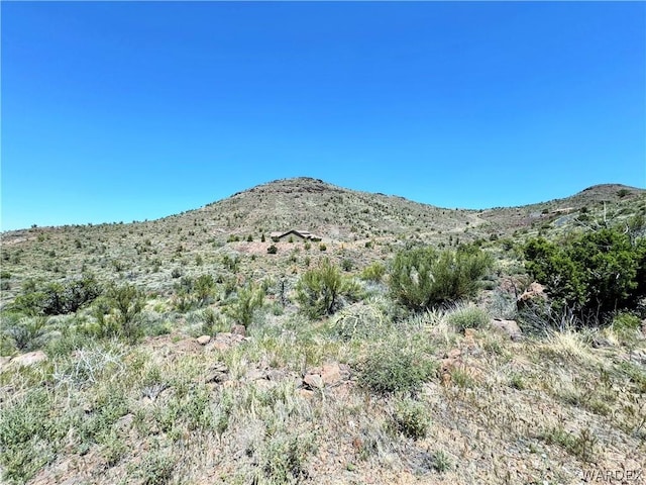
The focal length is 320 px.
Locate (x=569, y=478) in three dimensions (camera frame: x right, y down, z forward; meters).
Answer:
(1.91, 1.82, 2.46)

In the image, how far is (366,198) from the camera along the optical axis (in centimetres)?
6419

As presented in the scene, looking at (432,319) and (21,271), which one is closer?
(432,319)

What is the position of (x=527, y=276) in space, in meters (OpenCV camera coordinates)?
(6.36, 1.05, 9.90)

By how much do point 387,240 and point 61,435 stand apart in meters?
31.9

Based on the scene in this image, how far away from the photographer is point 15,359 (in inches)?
227

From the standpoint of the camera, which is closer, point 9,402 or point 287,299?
point 9,402

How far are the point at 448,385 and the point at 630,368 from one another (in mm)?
2257

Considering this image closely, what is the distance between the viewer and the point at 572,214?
28.7 meters

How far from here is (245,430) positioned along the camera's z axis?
309 cm

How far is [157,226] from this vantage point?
41406mm

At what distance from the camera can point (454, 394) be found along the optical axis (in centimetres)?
365

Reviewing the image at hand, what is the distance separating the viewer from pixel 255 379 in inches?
161

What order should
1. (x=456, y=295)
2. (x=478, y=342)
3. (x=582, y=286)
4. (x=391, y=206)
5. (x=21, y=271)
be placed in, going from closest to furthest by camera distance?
(x=478, y=342), (x=582, y=286), (x=456, y=295), (x=21, y=271), (x=391, y=206)

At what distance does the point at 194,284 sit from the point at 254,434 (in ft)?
47.7

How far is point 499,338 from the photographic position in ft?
16.6

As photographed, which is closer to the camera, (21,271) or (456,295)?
(456,295)

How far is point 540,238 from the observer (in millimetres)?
7816

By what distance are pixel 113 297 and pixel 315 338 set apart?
24.3 ft

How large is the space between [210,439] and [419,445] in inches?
77.1

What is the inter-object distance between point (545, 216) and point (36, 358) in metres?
47.0

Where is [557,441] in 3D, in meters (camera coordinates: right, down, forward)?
(2.08, 1.76, 2.82)

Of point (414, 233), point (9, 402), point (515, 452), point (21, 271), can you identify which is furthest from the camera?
point (414, 233)
